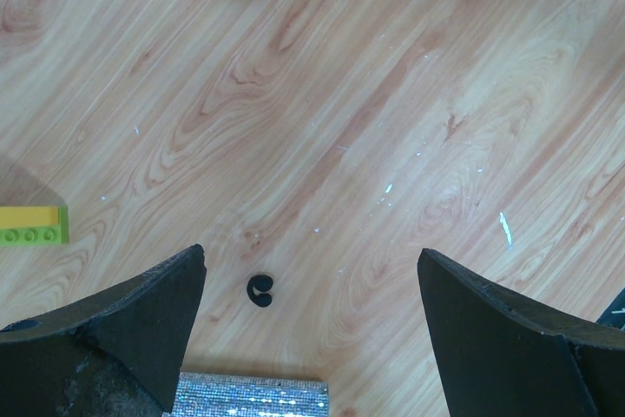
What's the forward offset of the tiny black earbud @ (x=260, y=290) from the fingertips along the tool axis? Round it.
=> It's 6cm.
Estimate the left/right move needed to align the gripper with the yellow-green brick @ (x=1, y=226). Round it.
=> 23cm to the left, roughly.
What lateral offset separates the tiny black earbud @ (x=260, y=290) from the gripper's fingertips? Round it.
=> Probably 4cm to the left.
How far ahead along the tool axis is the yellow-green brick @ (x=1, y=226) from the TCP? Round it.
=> 8cm forward.
